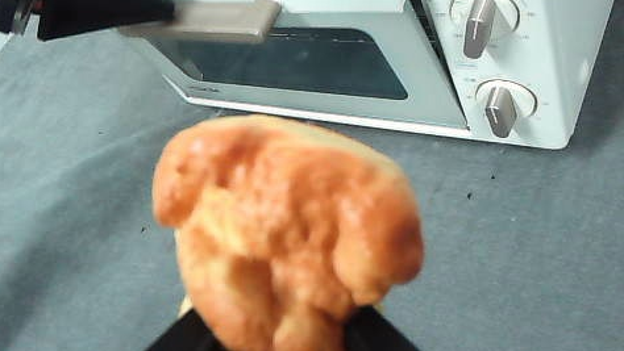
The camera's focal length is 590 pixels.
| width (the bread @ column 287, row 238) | 0.041m |
